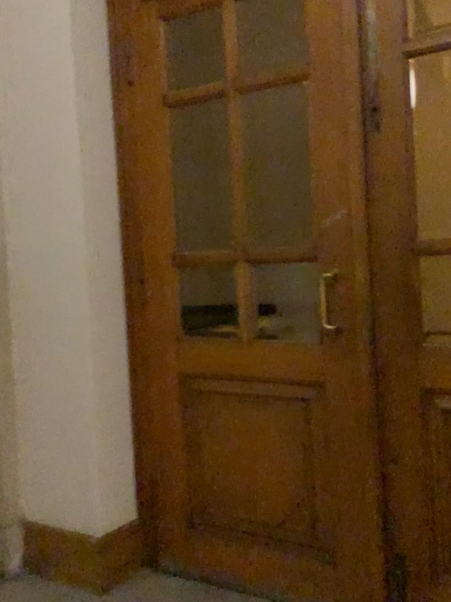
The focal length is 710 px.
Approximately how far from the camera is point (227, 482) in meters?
3.08

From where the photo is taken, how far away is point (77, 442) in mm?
3223

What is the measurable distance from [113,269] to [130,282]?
0.32 feet

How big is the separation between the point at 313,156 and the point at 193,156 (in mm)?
630

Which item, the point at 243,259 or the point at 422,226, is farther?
the point at 243,259

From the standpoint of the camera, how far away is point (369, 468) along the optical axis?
105 inches

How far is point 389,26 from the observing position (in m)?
2.50

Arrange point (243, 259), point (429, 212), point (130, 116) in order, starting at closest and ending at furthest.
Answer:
point (429, 212) → point (243, 259) → point (130, 116)

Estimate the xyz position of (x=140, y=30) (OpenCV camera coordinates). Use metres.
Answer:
(-0.39, -1.24, 3.20)

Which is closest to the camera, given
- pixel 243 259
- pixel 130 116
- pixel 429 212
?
pixel 429 212

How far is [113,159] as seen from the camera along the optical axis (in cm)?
323

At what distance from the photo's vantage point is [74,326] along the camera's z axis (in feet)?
10.3

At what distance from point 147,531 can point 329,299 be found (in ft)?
4.57

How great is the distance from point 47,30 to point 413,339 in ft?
6.65

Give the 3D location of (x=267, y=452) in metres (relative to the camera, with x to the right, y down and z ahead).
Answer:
(0.17, 0.62, 2.94)

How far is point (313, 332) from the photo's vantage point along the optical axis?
107 inches

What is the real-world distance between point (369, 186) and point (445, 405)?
824 millimetres

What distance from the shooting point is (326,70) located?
8.66ft

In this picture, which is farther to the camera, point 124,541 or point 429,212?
point 124,541

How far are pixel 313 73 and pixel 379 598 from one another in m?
1.96

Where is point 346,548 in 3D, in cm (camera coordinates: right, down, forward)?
(46, 94, 276)

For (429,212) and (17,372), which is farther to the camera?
(17,372)

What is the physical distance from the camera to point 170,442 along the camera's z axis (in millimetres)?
3198
